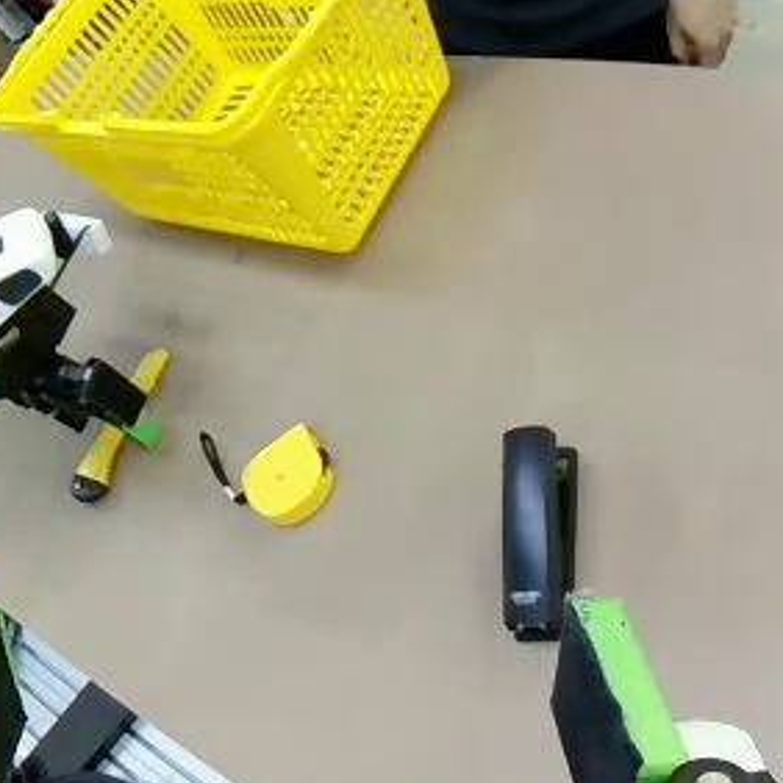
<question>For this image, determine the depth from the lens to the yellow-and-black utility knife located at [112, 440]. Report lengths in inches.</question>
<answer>31.3 in</answer>
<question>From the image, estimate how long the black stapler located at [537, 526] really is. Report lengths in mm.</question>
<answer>119 mm</answer>
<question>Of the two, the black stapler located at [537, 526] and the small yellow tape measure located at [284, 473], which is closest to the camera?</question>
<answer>The black stapler</answer>
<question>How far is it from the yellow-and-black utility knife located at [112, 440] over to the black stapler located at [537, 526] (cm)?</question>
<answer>38.3 cm</answer>
